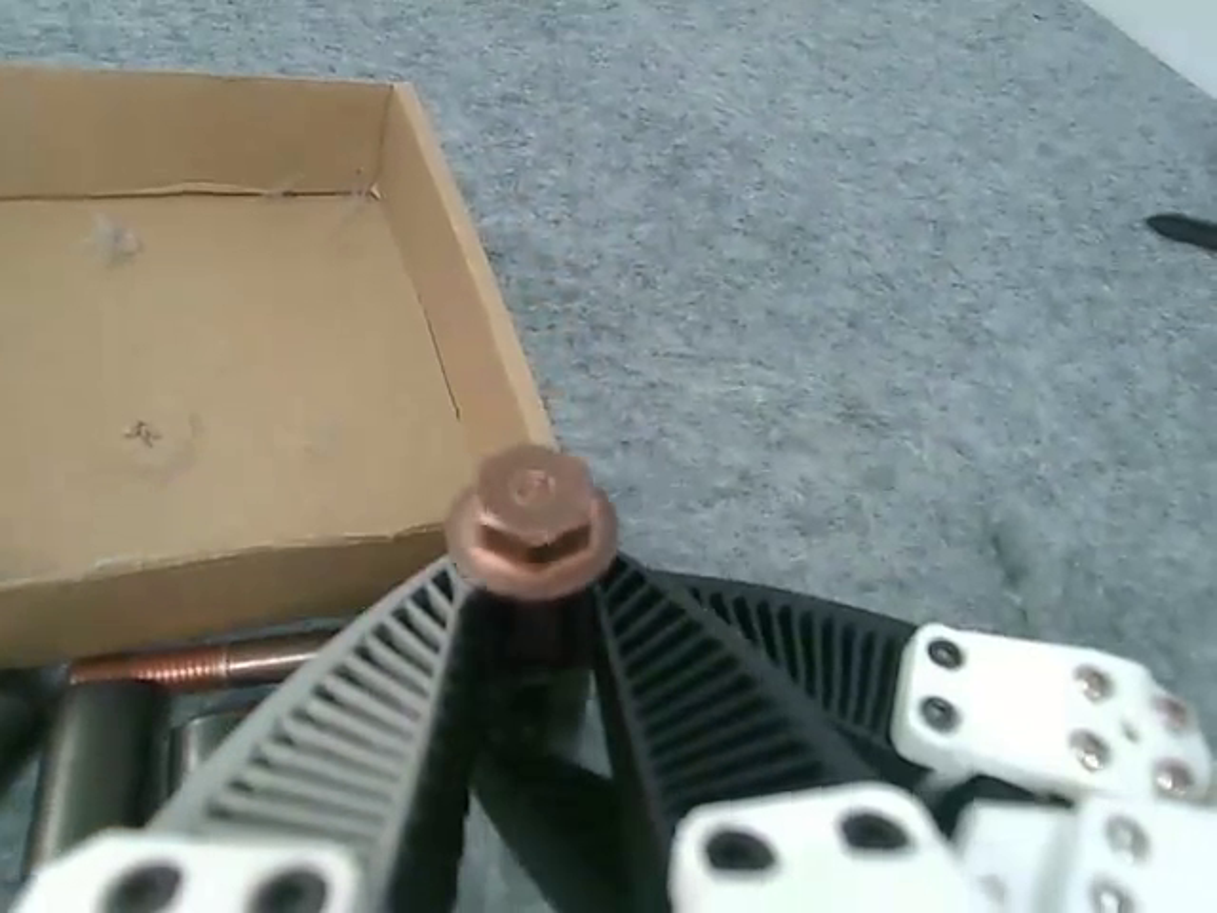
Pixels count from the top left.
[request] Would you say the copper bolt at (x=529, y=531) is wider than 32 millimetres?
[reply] No
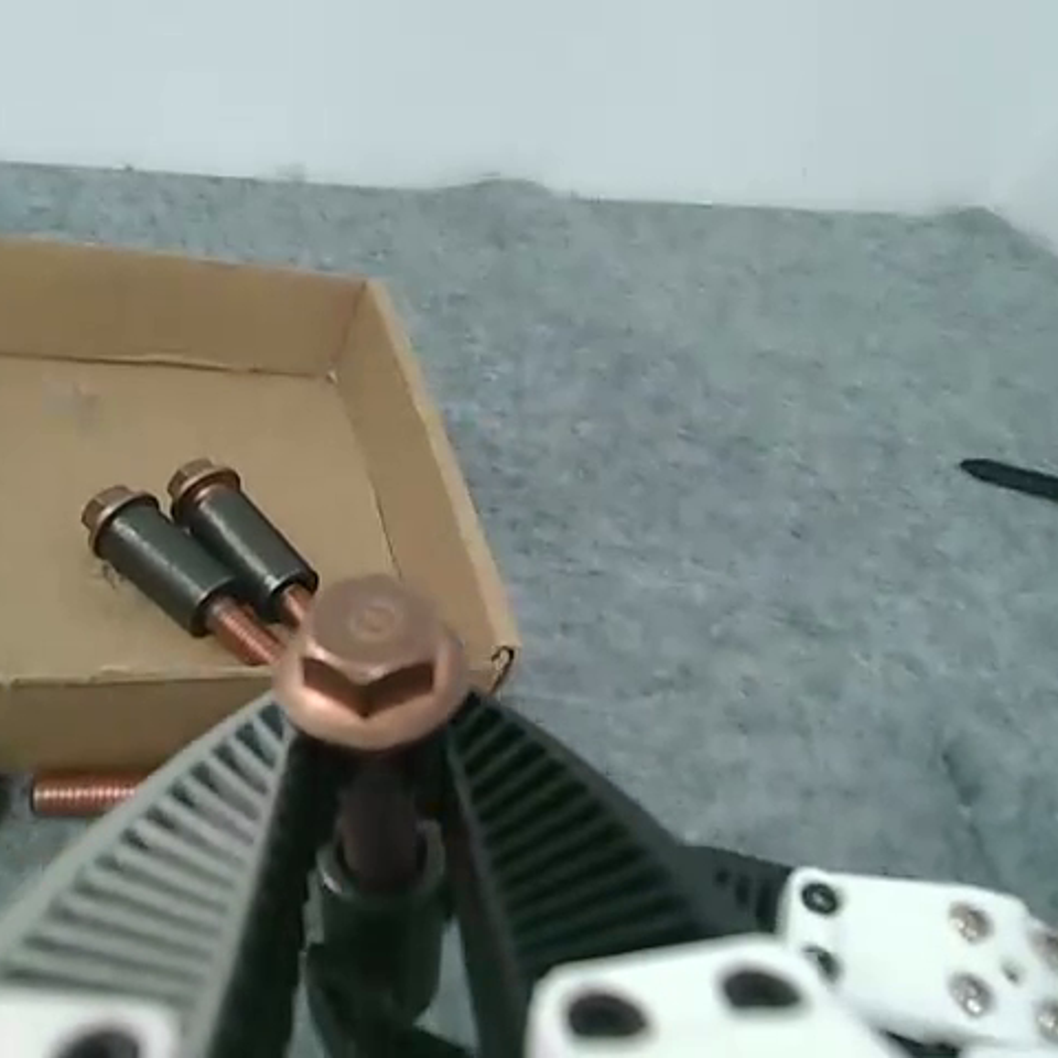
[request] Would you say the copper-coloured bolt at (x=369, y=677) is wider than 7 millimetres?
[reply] Yes
